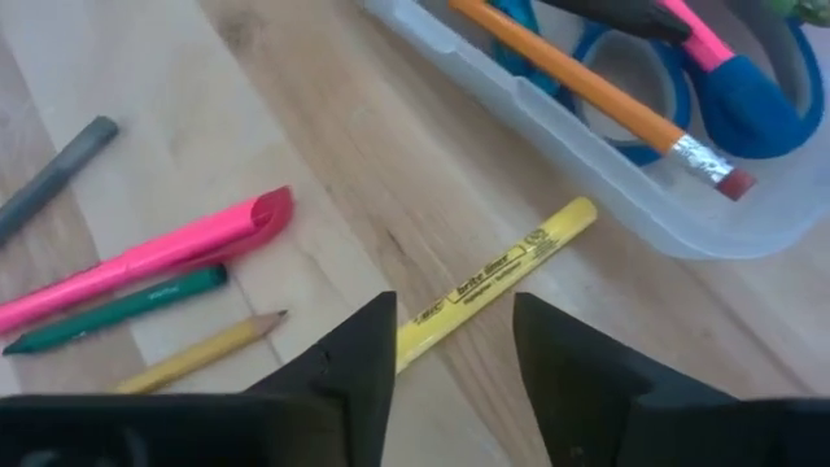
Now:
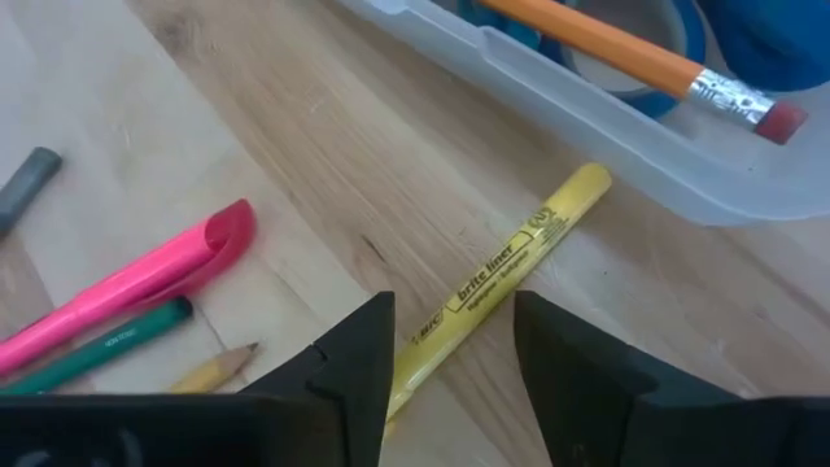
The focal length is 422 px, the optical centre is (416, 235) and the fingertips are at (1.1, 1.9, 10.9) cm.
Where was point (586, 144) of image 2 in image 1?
[583, 179]
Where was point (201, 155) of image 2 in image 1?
[251, 142]
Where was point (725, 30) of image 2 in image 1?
[707, 104]
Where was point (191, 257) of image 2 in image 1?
[236, 230]
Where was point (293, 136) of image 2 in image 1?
[336, 137]
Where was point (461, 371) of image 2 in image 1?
[455, 349]
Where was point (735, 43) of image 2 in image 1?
[714, 116]
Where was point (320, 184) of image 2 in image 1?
[356, 182]
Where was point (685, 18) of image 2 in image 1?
[677, 89]
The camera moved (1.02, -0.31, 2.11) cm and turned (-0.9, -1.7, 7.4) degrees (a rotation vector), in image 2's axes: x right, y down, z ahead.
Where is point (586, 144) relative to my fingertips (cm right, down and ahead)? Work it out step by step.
Same point in image 1: (583, 179)
Lens distortion: small
With the camera's turn undone = (583, 179) rotated by (0.9, 1.7, -7.4) degrees = (589, 149)
Shift in y = 149 − 144 = 5 px, too small to triangulate
Depth ≈ 10.0 cm
Right of the camera = (x − centre x) × depth ÷ focal length = (586 − 416) × 10.0 ÷ 422 = 4.0 cm
Down from the camera = (y − centre y) × depth ÷ focal length = (144 − 235) × 10.0 ÷ 422 = -2.2 cm
Offset = (right, down, depth) − fingertips = (4.0, -2.2, 10.0) − (1.1, 1.9, 10.9) = (2.9, -4.1, -0.9) cm
If I closed now, would that point be between the fingertips? no
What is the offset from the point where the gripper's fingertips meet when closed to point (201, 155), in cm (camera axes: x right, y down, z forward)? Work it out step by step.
Same point in image 1: (251, 142)
Lens distortion: small
With the camera's turn undone = (251, 142) rotated by (0.9, 1.7, -7.4) degrees = (254, 157)
Shift in x = 254 − 201 = 53 px
Pixels from centre = 254 − 416 = -162 px
Depth = (focal length × move right − pixels from centre × move ahead) ÷ shift = (422 × 1.02 − (-162) × 2.11) ÷ 53 = (430.44 − (-341.82)) ÷ 53 = 772.26 ÷ 53 = 14.6 cm
Right of the camera = (x − centre x) × depth ÷ focal length = (201 − 416) × 14.6 ÷ 422 = -7.4 cm
Down from the camera = (y − centre y) × depth ÷ focal length = (155 − 235) × 14.6 ÷ 422 = -2.8 cm
Offset = (right, down, depth) − fingertips = (-7.4, -2.8, 14.6) − (1.1, 1.9, 10.9) = (-8.5, -4.7, 3.7) cm
If I closed now, would that point be between the fingertips? no
